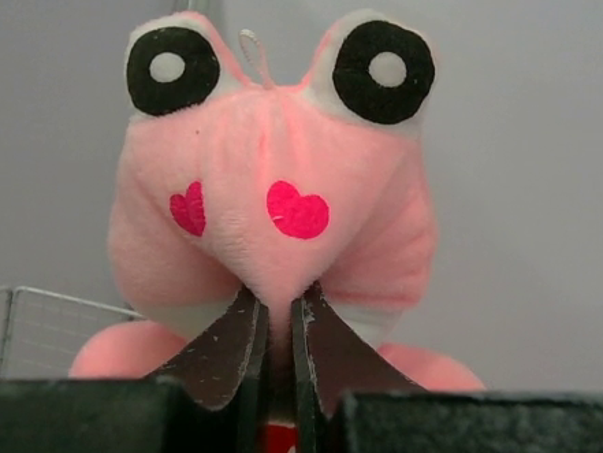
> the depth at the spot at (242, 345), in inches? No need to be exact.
4 inches
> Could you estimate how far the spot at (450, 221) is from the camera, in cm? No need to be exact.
46 centimeters
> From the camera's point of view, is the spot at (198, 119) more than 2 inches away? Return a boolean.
True
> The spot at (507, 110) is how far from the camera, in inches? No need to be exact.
17 inches
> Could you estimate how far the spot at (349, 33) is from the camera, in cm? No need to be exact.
14 centimeters
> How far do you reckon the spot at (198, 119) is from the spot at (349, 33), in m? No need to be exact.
0.05 meters
